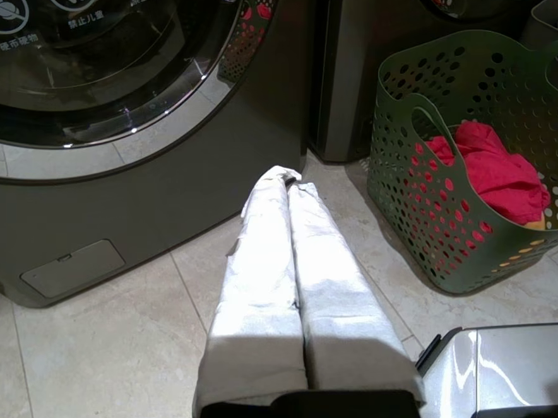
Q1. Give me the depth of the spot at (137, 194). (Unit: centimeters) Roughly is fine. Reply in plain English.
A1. The spot at (137, 194) appears at a camera distance of 67 cm.

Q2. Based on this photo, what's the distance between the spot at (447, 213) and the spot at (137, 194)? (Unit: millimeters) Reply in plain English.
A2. The spot at (447, 213) and the spot at (137, 194) are 497 mm apart.

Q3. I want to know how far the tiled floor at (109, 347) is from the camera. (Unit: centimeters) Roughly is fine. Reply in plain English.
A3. Relative to the camera, the tiled floor at (109, 347) sits at a depth of 75 cm.

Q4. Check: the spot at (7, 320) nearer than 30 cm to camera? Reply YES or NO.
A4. NO

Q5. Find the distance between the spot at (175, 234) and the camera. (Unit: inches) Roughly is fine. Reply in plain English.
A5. The spot at (175, 234) is at a depth of 32 in.

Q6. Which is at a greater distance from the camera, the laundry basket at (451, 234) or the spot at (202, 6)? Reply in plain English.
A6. In terms of distance to the camera, between the laundry basket at (451, 234) and the spot at (202, 6) the larger belongs to the laundry basket at (451, 234).

